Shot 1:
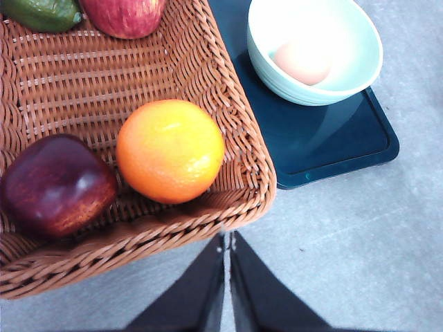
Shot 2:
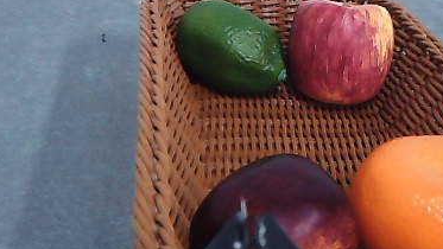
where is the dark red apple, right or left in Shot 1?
left

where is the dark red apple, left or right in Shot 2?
right

